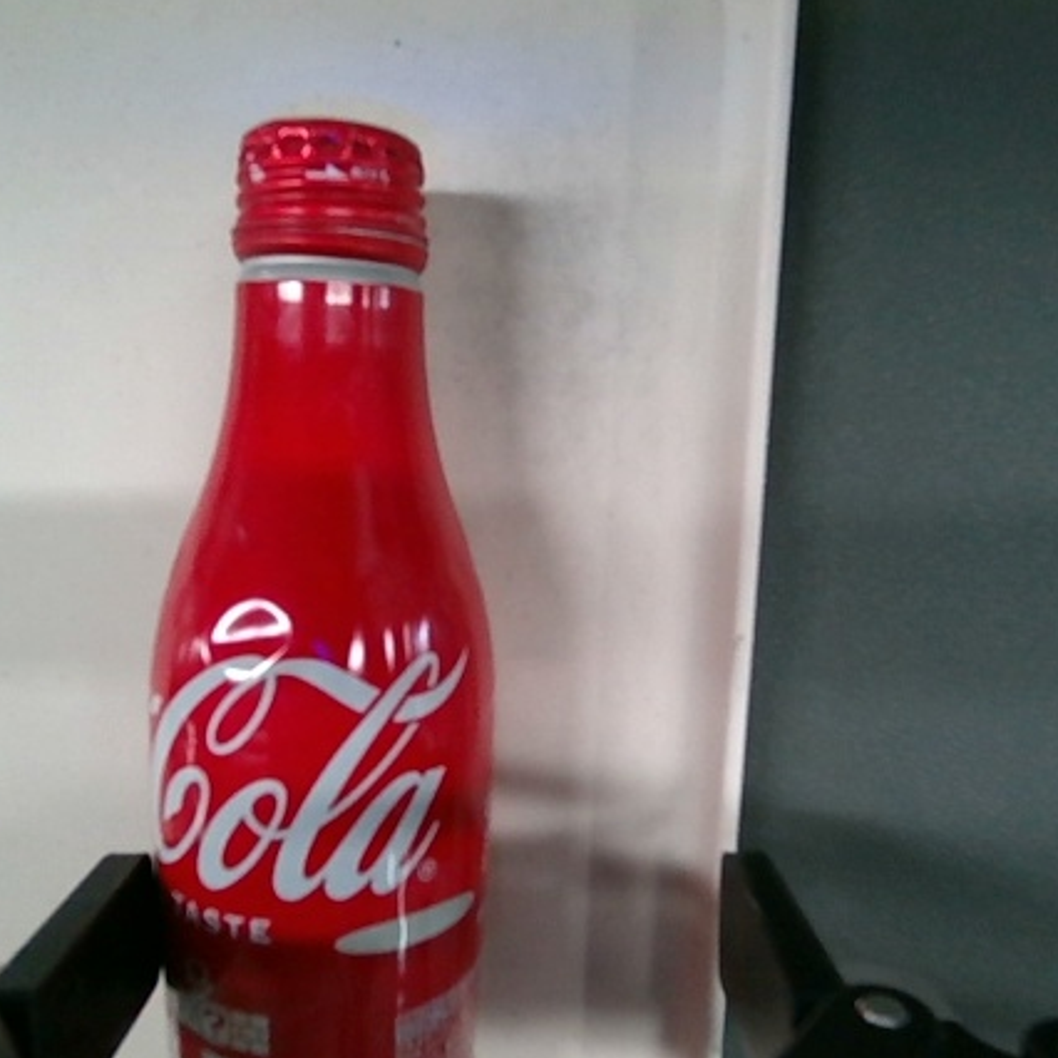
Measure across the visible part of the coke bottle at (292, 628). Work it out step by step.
Physical span ≈ 4.7 cm
Edge pixels: (160, 628), (488, 628)
Apparent span = 488 − 160 = 328 px
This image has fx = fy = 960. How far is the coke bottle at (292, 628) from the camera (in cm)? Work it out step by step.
Distance = focal length × physical span ÷ apparent span = 960 × 4.7 ÷ 328 = 13.8 cm
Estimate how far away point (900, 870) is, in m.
0.178
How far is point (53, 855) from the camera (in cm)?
19.8
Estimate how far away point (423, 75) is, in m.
0.174
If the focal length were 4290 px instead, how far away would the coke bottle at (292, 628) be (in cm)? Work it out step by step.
Distance = focal length × physical span ÷ apparent span = 4290 × 4.7 ÷ 328 = 61.5 cm
